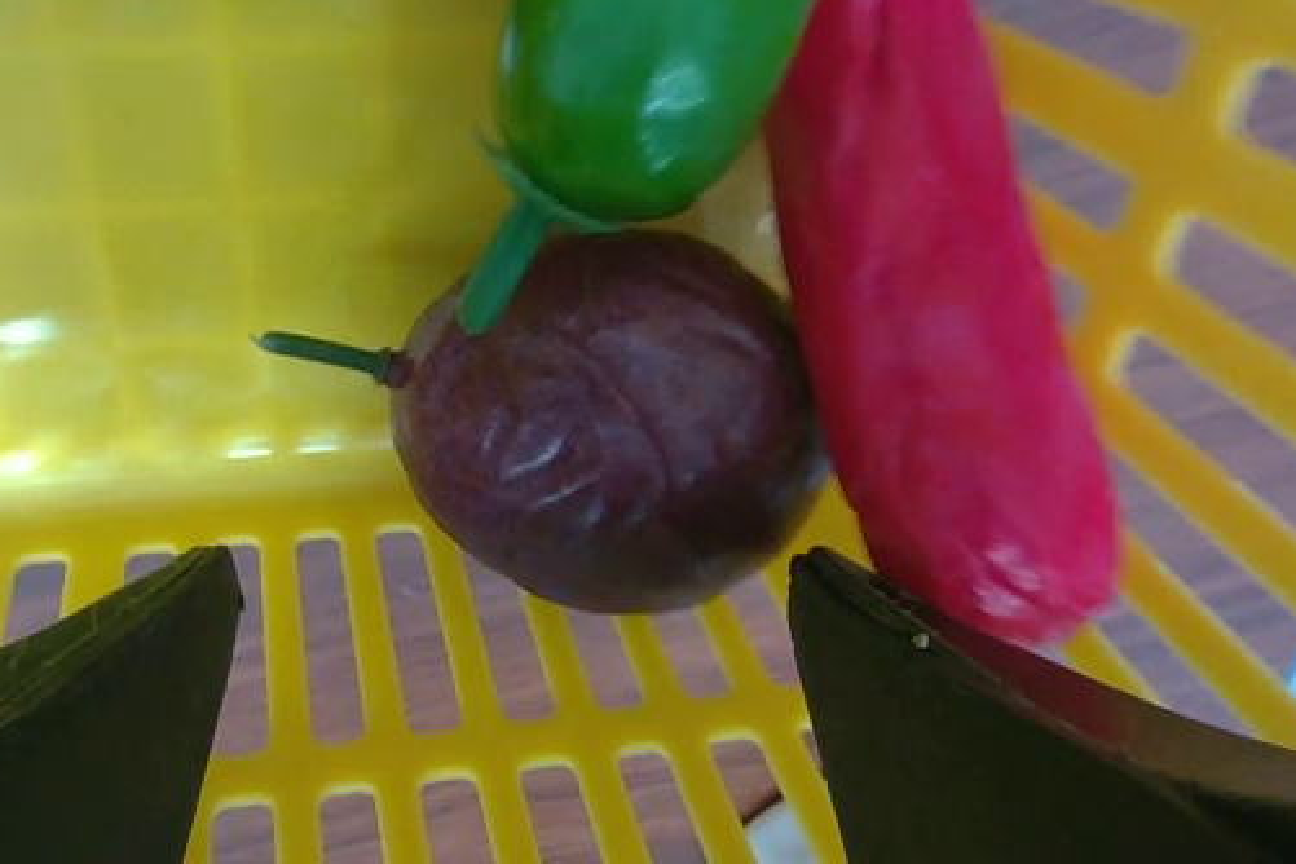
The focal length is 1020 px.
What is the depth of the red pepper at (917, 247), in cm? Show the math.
Physical size ≈ 2.8 cm
Endpoints: (792, 284), (1028, 216)
Size in the image = √((1028 − 792)² + (284 − 216)²) = 246 px
Depth = focal length × physical size ÷ size in the image = 1020 × 2.8 ÷ 246 = 11.6 cm
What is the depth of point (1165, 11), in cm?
10.9
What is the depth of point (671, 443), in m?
0.135
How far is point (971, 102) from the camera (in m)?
0.119
